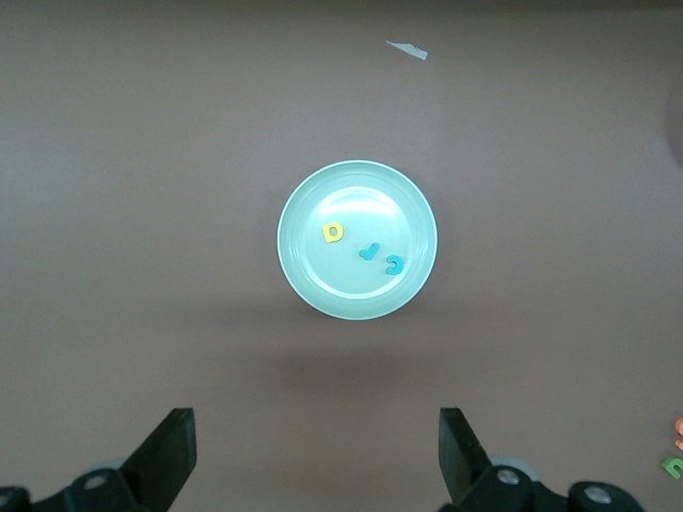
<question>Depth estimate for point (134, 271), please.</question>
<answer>542 mm</answer>
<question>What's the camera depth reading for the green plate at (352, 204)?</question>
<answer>527 mm</answer>
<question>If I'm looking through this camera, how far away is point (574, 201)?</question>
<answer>532 mm</answer>
